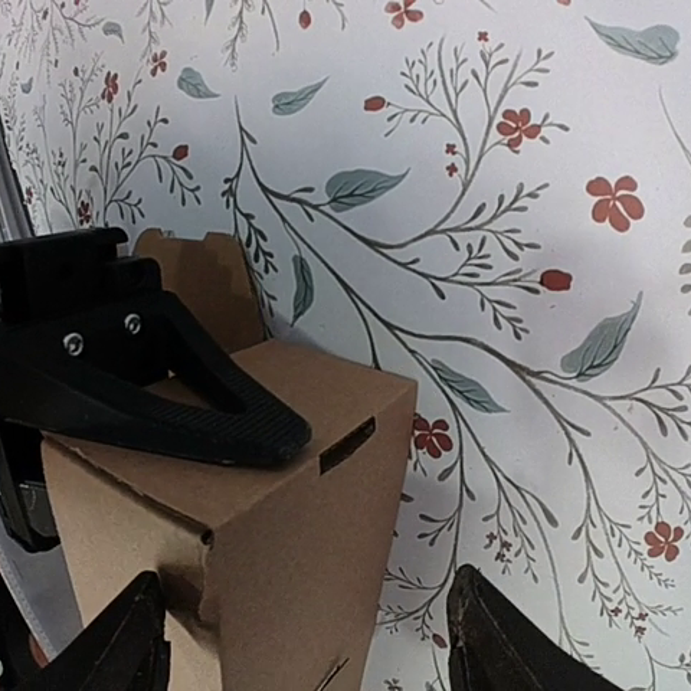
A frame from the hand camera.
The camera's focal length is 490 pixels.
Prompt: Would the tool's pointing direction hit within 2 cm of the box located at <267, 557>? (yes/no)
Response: yes

